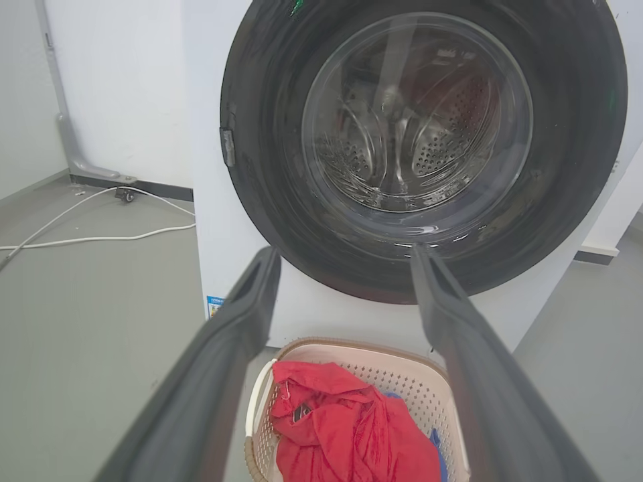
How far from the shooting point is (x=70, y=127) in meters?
1.105

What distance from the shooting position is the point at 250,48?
36.7 cm

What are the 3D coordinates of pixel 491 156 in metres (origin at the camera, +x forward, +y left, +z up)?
(0.444, -0.244, 0.122)

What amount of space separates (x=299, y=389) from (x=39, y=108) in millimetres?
1117

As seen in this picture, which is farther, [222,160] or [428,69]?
[222,160]

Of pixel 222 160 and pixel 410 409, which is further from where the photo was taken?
pixel 410 409

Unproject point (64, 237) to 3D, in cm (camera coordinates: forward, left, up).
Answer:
(97.4, 71.3, 1.1)

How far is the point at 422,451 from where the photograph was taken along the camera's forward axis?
0.446 meters

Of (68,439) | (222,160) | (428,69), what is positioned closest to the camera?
(428,69)

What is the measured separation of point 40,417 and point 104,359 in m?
0.126

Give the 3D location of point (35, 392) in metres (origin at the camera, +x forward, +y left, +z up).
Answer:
(0.604, 0.495, -0.263)

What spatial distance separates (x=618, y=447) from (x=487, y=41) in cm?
78.7

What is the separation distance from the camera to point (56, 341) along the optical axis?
0.694 meters

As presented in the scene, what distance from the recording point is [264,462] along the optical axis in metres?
0.466

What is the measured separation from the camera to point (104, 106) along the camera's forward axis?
1.060 meters

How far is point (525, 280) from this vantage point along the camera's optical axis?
0.514 m

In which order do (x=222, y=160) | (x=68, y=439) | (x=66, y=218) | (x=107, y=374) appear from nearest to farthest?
(x=222, y=160) → (x=68, y=439) → (x=107, y=374) → (x=66, y=218)

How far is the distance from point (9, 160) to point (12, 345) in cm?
56.5

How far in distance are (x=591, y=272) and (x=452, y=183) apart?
0.989 metres

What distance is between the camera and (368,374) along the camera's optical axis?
577mm

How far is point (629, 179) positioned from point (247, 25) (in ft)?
4.149

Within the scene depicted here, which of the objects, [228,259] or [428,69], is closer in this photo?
[428,69]

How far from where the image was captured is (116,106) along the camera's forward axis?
105.4cm
